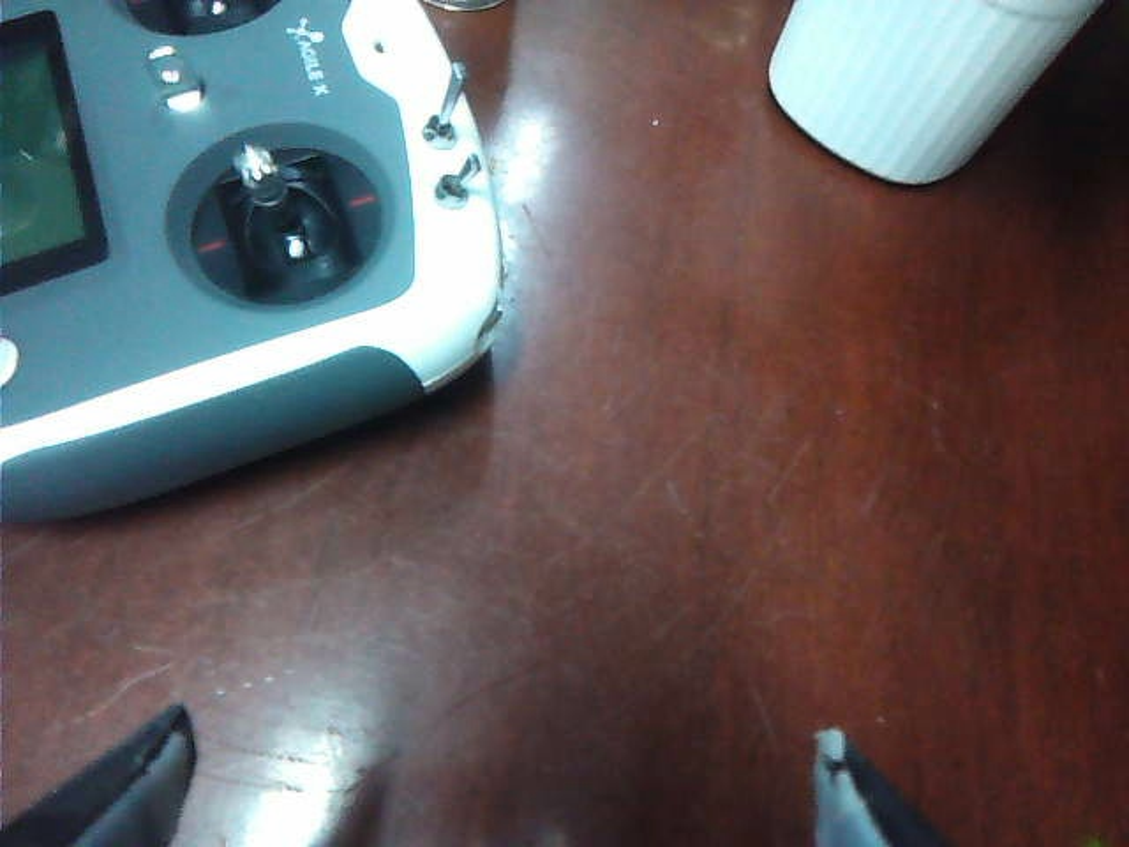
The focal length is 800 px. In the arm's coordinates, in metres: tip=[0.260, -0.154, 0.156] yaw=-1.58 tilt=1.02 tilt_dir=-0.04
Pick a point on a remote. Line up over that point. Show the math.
Remote: at (231, 232)
Where the gripper would land: (511, 816)
Gap right in the picture: about -0.075 m
Gap up in the picture: about 0.122 m
Picture right, in the arm's axes = (cos(yaw), sin(yaw)) = (cos(-1.58), sin(-1.58)) = (-0.009, -1.000)
Picture up, in the arm's axes = (-sin(yaw), cos(yaw)) = (1.000, -0.009)
Move = gap right * picture right + gap up * picture up = -0.075 * (-0.009, -1.000) + 0.122 * (1.000, -0.009) = (0.123, 0.074) m
Goal = tip + move = (0.260, -0.154) + (0.123, 0.074) = (0.383, -0.080) m
Length of the move = sqrt(0.123^2 + 0.074^2) = 0.144 m
Lined up before moving (within 0.02 m)? 0.144 >= 0.02, so no
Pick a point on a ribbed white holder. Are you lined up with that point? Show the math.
Ribbed white holder: at (927, 78)
Where the gripper would land: (511, 816)
Gap right in the picture: about 0.121 m
Gap up in the picture: about 0.216 m
Picture right, in the arm's axes = (cos(yaw), sin(yaw)) = (cos(-1.58), sin(-1.58)) = (-0.009, -1.000)
Picture up, in the arm's axes = (-sin(yaw), cos(yaw)) = (1.000, -0.009)
Move = gap right * picture right + gap up * picture up = 0.121 * (-0.009, -1.000) + 0.216 * (1.000, -0.009) = (0.215, -0.123) m
Goal = tip + move = (0.260, -0.154) + (0.215, -0.123) = (0.475, -0.277) m
Length of the move = sqrt(0.215^2 + (-0.123)^2) = 0.248 m
Lined up (within 0.02 m)? 0.248 >= 0.02, so no
